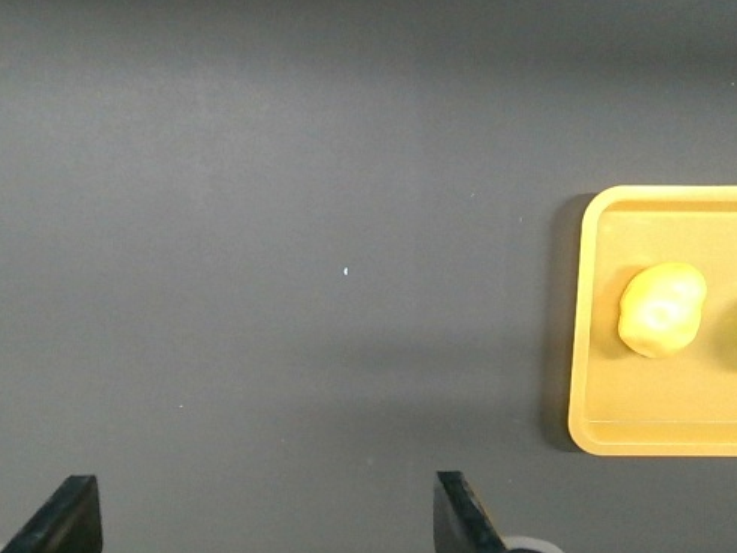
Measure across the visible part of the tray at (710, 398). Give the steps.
Real span ≈ 26.5 cm
Edge pixels: (675, 187), (675, 454)
Span in pixels = 454 - 187 = 267 px
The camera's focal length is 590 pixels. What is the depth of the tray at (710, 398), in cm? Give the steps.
Depth = focal length * real span / span in pixels = 590 * 26.5 / 267 = 58.6 cm
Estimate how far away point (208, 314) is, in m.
0.591
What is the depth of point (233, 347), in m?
0.596
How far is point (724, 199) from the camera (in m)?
0.545
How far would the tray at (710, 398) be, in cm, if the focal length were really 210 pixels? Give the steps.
Depth = focal length * real span / span in pixels = 210 * 26.5 / 267 = 20.8 cm
